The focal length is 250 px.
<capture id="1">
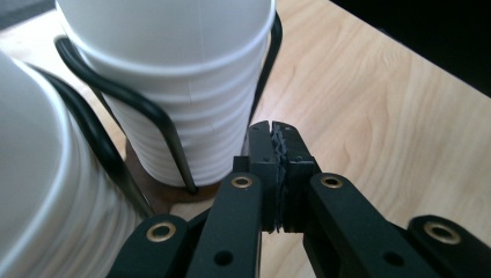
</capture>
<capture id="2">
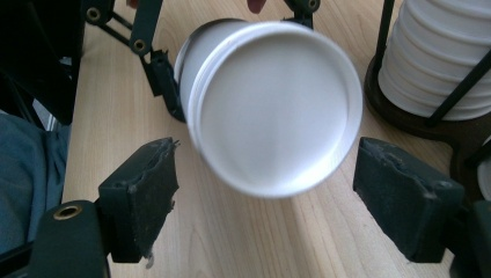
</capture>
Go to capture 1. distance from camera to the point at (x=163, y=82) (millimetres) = 93
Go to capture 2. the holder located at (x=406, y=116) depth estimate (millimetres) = 195
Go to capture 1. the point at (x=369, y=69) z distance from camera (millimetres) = 308
